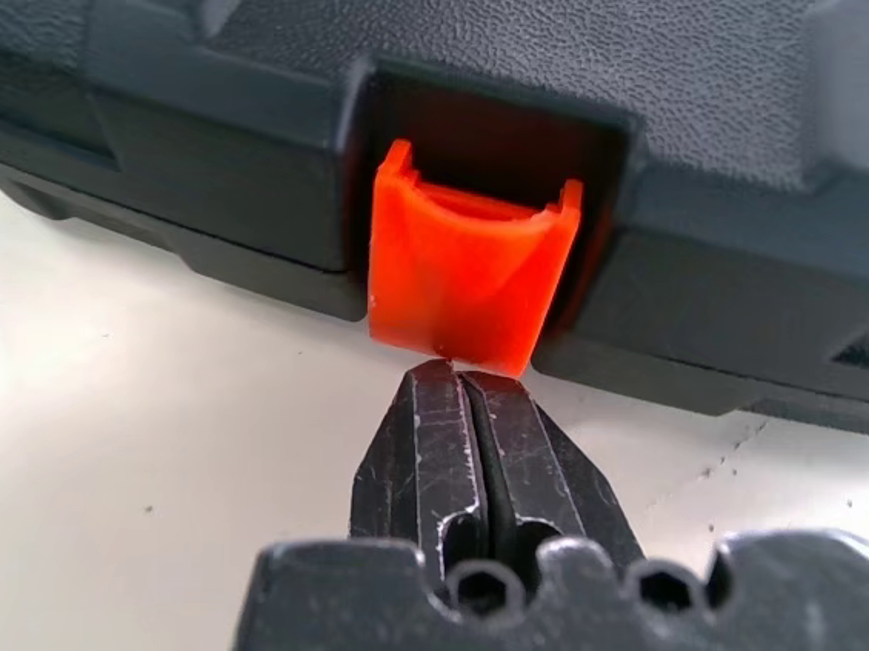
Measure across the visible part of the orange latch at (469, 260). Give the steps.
Actual size ≈ 2.3 cm
Edges: (370, 237), (558, 281)
Size in pixels = sqrt((558 - 370)^2 + (281 - 237)^2) = 193 px
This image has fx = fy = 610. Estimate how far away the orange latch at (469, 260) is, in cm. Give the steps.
Depth = focal length * actual size / size in pixels = 610 * 2.3 / 193 = 7.3 cm
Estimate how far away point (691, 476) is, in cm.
11.1
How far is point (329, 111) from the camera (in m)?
0.067
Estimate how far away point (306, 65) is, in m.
0.066
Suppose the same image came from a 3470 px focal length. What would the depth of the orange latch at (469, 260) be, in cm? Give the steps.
Depth = focal length * actual size / size in pixels = 3470 * 2.3 / 193 = 41.4 cm
